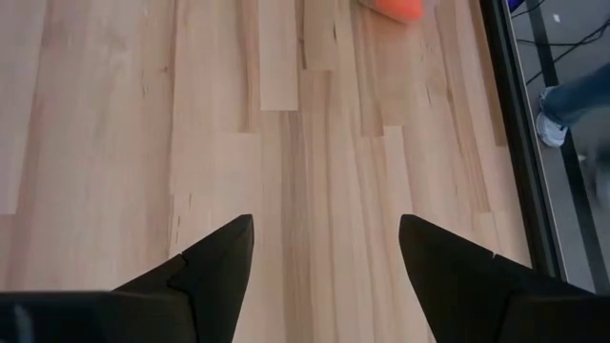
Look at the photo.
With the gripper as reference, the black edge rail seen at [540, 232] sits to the right.
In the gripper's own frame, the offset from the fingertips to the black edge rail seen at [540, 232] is 24.6 cm to the right, 12.0 cm down and 19.3 cm forward.
